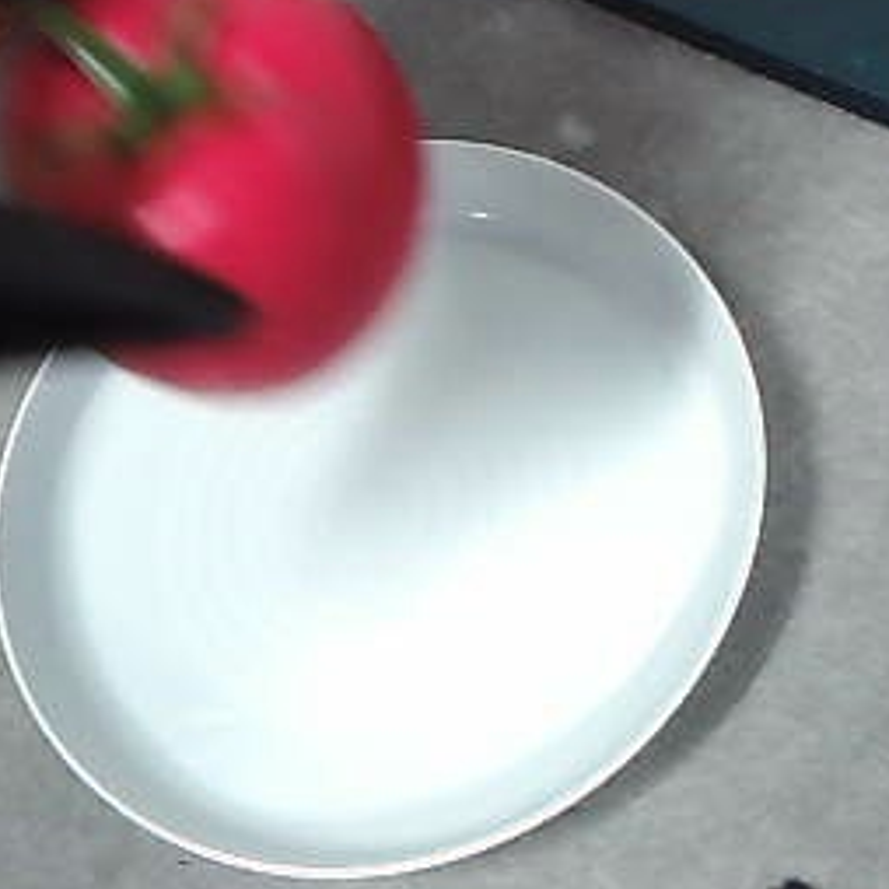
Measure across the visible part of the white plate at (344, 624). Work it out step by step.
Real size ≈ 18.2 cm
Edges: (48, 731), (736, 340)
Size in the image = √((736 - 48)² + (731 - 340)²) = 791 px
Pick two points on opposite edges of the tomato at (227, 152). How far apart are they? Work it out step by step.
Real size ≈ 5.4 cm
Edges: (107, 226), (391, 53)
Size in the image = √((391 - 107)² + (226 - 53)²) = 333 px
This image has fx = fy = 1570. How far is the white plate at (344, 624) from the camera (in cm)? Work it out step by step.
Depth = focal length · real size / size in the image = 1570 · 18.2 / 791 = 36.1 cm
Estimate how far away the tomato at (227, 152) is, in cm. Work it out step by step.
Depth = focal length · real size / size in the image = 1570 · 5.4 / 333 = 25.5 cm
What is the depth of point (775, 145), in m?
0.39
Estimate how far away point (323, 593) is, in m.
0.38
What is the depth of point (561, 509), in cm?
36.5
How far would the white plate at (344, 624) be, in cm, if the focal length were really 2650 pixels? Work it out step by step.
Depth = focal length · real size / size in the image = 2650 · 18.2 / 791 = 61.0 cm
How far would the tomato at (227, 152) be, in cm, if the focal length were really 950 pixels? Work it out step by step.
Depth = focal length · real size / size in the image = 950 · 5.4 / 333 = 15.4 cm
